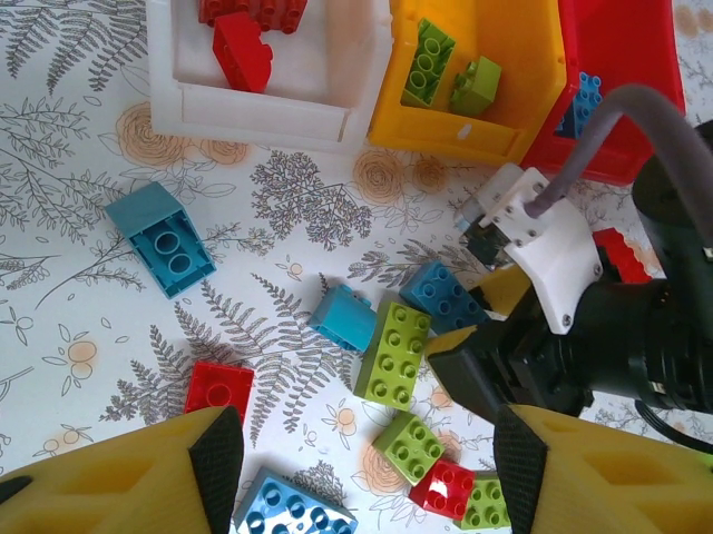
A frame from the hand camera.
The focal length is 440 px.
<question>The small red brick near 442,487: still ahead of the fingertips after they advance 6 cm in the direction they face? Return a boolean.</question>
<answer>true</answer>
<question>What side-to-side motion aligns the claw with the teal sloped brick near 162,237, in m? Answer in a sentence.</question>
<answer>The lateral shift required before the jaws line up with the teal sloped brick near 162,237 is 0.106 m to the left.</answer>
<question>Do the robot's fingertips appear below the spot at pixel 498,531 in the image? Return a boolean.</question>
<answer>False.</answer>
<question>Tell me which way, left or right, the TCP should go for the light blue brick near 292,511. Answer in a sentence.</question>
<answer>For alignment with the light blue brick near 292,511, the direction of travel is left.</answer>
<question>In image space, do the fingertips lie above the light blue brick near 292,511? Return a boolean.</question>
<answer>True.</answer>
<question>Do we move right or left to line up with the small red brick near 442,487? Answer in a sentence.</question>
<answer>To line up with the small red brick near 442,487, the gripper must shift right.</answer>
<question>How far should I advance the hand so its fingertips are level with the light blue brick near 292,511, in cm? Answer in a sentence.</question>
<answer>Projected onto the approach axis, the distance from the fingertips to the light blue brick near 292,511 comes to 8.6 cm.</answer>
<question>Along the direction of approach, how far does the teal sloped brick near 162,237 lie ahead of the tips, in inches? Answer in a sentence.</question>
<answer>The approach-axis offset between the TCP and the teal sloped brick near 162,237 is 5.6 in.</answer>
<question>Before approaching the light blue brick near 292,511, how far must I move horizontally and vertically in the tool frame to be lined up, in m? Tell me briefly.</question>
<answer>Go 0.040 m to the left and 0.154 m down.</answer>
